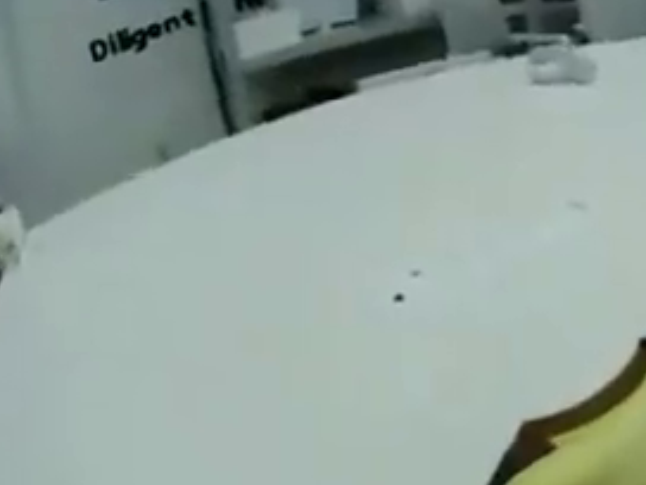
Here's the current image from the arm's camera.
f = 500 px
How far is the broad white table seen at (281, 291) from where the picture was taken?
Answer:
About 474 millimetres.
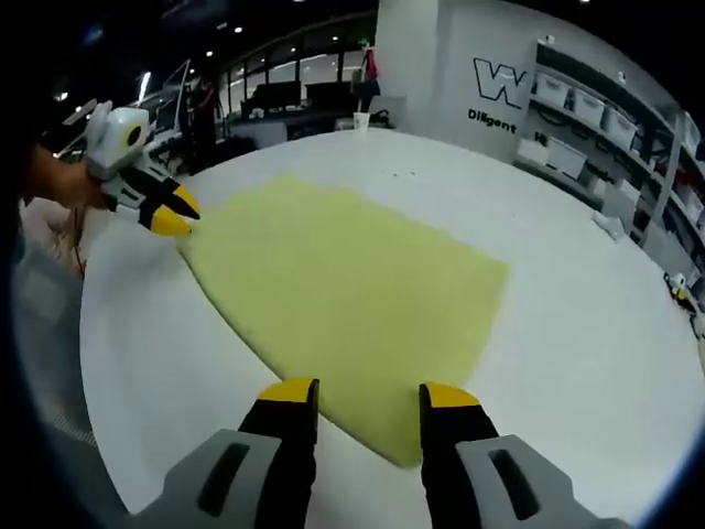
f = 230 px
How far is the pale yellow garment seen at (340, 287) from where the picture was taken?
Answer:
About 193 millimetres.
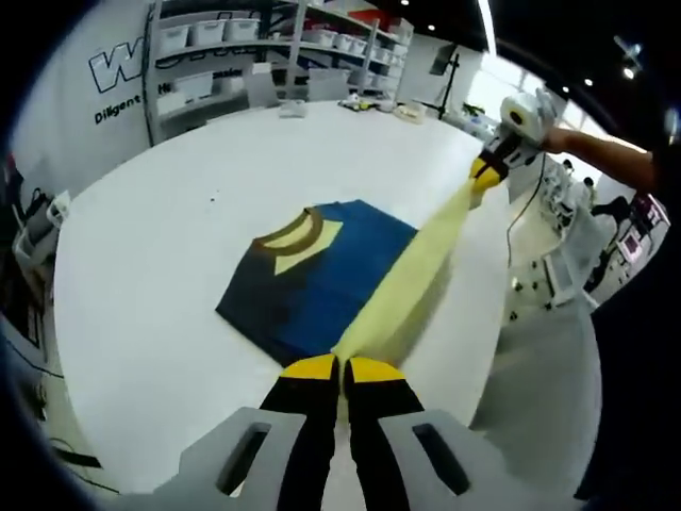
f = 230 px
How far is the garment seen at (319, 279) from where the picture was taken?
Answer:
About 316 millimetres.
